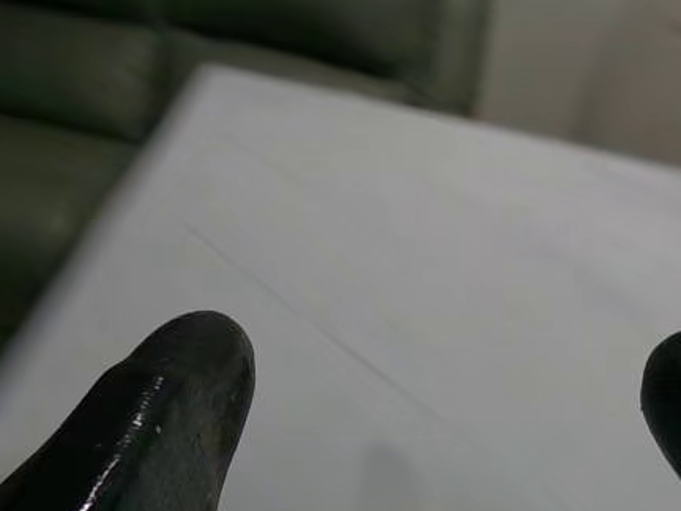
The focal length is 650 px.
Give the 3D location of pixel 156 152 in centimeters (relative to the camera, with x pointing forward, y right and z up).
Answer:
(42.5, -11.6, 6.5)

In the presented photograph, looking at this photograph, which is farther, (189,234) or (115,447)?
(189,234)

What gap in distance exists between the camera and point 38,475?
0.063 m

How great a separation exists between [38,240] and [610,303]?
2.512 ft

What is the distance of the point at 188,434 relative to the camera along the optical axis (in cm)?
7.5

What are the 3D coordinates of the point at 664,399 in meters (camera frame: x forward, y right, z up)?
(0.091, 0.049, -0.022)

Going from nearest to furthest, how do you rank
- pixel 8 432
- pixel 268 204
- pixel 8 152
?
pixel 8 432 → pixel 268 204 → pixel 8 152

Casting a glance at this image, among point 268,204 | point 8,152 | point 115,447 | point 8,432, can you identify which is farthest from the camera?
point 8,152

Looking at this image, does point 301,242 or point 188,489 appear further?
point 301,242

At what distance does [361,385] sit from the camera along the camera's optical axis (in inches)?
9.57

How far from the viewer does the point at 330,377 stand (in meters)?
0.244

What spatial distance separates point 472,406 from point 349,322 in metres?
0.068

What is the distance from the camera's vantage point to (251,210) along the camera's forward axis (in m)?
0.371

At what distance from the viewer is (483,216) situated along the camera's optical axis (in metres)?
0.450

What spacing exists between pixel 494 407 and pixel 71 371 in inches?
6.06

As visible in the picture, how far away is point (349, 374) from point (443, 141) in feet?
1.459

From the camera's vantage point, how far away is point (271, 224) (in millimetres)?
361

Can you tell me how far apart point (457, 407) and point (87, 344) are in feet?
0.452

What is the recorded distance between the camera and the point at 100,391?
73mm

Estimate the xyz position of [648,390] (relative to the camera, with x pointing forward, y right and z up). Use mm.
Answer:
(95, 49, -21)

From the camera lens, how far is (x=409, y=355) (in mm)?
268

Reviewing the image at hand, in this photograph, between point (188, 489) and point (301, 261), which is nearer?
point (188, 489)
